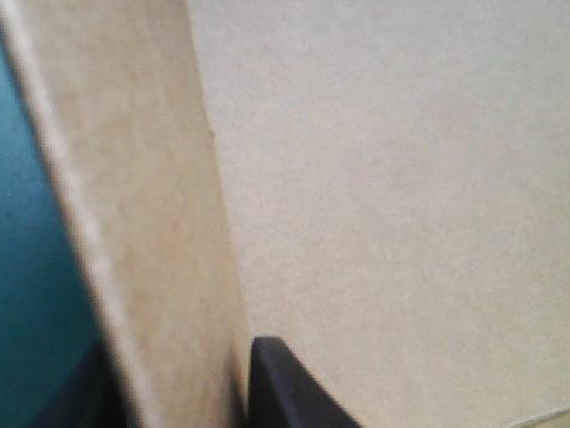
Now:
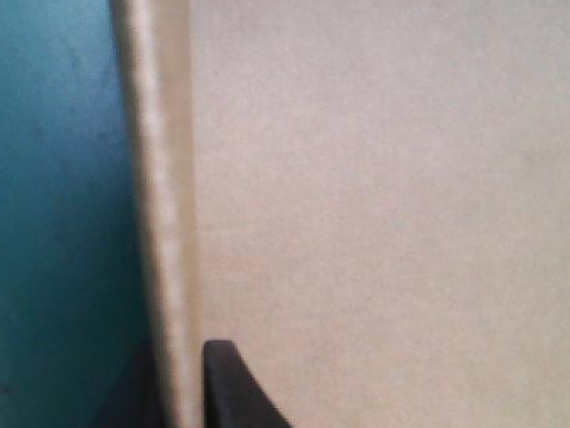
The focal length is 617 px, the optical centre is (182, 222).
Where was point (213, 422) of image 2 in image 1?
on the gripper
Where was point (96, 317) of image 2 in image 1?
[19, 325]
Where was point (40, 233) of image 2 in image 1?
out of view
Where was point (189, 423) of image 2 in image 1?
moved
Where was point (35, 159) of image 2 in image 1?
out of view
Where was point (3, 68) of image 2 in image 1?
out of view
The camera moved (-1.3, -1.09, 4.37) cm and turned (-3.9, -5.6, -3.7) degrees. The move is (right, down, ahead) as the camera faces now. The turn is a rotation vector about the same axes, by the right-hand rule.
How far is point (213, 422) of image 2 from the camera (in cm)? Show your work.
Same point in image 1: it moves with the camera, so can't triangulate
Depth by eye: about 9.0 cm
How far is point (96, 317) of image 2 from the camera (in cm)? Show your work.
Same point in image 1: (19, 325)
Lens distortion: small
Corrected for the turn = (19, 325) rotated by (3.9, 5.6, 3.7) degrees = (78, 272)
Disparity in y = 272 - 317 = -45 px
Pixels from centre = 272 - 222 = 50 px
Depth = (focal length * move down - pixels from centre * move ahead) / disparity = (617 * (-1.09) - 50 * 4.37) / (-45) = (-672.53 - 218.5) / (-45) = -891.03 / (-45) = 19.8 cm
